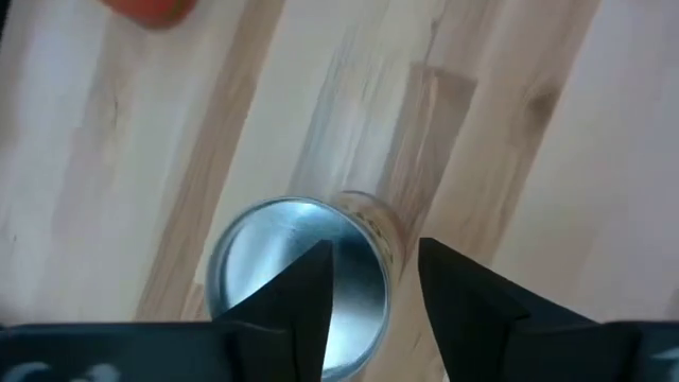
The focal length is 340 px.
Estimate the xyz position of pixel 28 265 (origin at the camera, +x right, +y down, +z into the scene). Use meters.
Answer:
(-0.254, 0.058, 0.274)

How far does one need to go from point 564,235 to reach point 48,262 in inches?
14.55

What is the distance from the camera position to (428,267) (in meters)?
0.095

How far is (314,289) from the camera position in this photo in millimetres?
74

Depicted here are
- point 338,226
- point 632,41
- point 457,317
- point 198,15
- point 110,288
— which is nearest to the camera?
point 457,317

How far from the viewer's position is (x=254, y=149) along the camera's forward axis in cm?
23.2

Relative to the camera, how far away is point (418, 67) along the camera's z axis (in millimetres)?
209

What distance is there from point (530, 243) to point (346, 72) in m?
0.151

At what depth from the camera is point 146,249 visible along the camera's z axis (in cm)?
25.1

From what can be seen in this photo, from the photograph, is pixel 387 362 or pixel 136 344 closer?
pixel 136 344

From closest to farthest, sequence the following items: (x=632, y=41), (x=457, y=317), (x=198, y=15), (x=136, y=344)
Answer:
(x=136, y=344)
(x=457, y=317)
(x=632, y=41)
(x=198, y=15)

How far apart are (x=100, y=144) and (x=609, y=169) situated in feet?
1.112

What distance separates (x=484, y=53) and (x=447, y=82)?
0.086 ft

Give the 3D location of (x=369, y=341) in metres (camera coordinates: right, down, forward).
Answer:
(0.009, 0.050, 0.118)

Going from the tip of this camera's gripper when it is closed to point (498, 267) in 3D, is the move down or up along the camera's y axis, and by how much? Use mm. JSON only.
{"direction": "down", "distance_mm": 24}

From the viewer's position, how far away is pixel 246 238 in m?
0.123

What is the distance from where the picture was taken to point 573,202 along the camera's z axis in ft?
0.631

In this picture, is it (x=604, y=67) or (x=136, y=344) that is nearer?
(x=136, y=344)

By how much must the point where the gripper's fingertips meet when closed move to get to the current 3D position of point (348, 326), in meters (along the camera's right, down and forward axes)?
(-0.008, 0.026, 0.009)

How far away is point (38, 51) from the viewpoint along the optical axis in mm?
268

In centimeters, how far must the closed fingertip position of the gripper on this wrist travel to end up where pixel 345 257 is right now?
1.2

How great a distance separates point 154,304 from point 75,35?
0.696 feet

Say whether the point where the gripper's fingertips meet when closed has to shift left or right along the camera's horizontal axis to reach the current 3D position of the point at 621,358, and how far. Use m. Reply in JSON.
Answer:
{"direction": "right", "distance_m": 0.021}

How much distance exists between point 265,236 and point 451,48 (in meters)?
0.160

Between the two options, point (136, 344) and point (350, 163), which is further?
point (350, 163)

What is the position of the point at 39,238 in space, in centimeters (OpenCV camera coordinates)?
(-24.2, 3.5, 27.1)

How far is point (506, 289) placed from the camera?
71 millimetres
